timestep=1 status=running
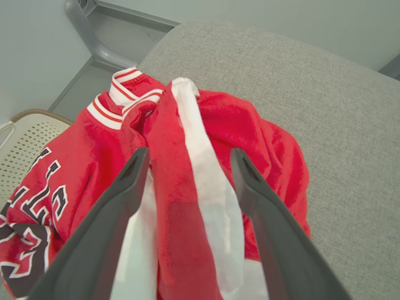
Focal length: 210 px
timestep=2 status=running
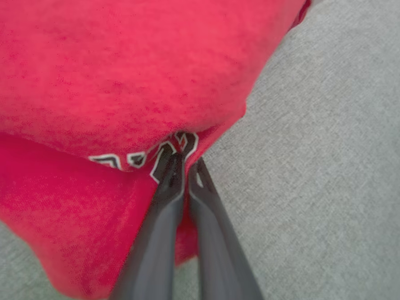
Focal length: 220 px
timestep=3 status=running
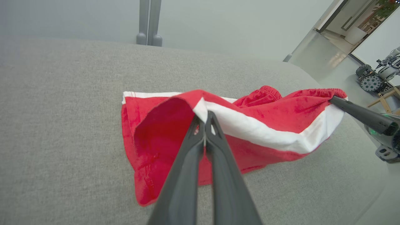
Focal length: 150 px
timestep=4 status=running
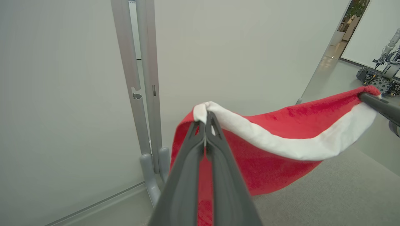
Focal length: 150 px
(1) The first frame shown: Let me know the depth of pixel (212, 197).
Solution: Pixel (212, 197) sits about 0.114 m away.
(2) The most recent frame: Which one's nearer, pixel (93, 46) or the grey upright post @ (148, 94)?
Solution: The closer one is pixel (93, 46).
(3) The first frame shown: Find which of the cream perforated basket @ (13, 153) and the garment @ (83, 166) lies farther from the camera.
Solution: the cream perforated basket
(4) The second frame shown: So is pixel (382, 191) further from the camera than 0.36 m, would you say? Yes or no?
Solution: No
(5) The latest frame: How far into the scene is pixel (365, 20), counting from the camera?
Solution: 2.635 m from the camera.
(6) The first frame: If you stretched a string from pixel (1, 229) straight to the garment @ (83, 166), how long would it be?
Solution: I get 0.086 m.
